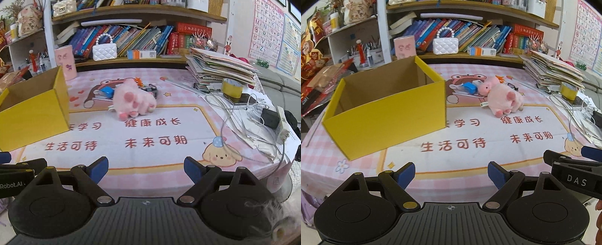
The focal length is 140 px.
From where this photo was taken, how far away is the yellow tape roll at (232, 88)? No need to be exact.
about 42 centimetres
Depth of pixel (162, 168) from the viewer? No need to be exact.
about 25 centimetres
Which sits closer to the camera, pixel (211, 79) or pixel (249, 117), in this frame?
pixel (249, 117)
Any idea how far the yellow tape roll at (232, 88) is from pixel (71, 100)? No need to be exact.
about 56 centimetres
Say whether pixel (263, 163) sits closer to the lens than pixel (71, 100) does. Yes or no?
yes
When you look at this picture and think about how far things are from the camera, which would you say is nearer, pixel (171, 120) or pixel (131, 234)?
pixel (131, 234)
